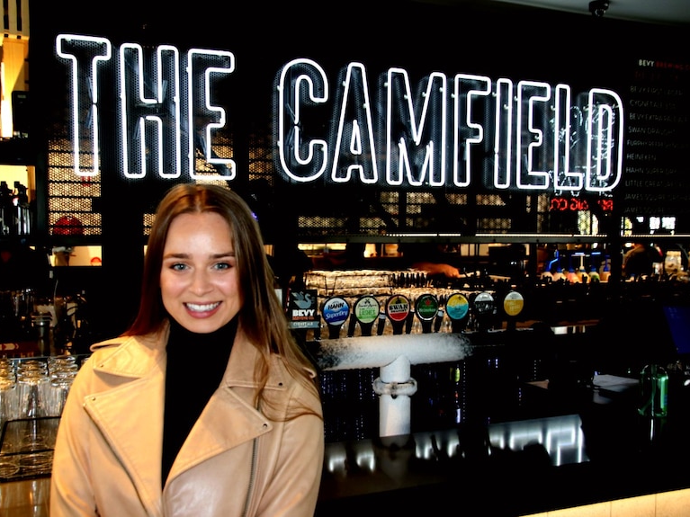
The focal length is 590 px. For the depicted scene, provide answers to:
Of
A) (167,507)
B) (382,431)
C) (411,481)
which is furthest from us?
(382,431)

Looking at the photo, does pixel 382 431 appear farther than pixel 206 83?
No

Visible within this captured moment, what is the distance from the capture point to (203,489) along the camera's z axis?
4.21ft

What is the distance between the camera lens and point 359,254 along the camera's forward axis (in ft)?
21.3

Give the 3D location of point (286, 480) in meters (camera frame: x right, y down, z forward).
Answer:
(-0.13, 0.50, 1.32)

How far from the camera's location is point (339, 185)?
3914 millimetres

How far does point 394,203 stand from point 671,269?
12.6 ft

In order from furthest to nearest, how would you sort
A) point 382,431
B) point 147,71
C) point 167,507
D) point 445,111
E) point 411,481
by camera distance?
point 445,111, point 147,71, point 382,431, point 411,481, point 167,507

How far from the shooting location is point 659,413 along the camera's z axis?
2.43 m

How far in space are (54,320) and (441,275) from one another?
300 centimetres

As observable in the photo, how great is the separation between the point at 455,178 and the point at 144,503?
332 centimetres

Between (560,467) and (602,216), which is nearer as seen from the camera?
(560,467)

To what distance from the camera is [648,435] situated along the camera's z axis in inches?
87.5

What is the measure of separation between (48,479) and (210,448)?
82 centimetres

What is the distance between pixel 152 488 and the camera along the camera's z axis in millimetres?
1279

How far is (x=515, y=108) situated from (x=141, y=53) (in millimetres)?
2547

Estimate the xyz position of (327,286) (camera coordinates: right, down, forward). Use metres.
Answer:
(-0.12, 0.19, 4.09)

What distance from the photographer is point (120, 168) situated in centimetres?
337

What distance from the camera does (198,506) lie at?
1272 millimetres

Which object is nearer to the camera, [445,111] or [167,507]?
[167,507]

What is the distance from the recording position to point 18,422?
6.36 ft

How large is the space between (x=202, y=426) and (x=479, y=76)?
345 cm

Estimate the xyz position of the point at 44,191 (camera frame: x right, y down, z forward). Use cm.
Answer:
(-169, -37, 329)
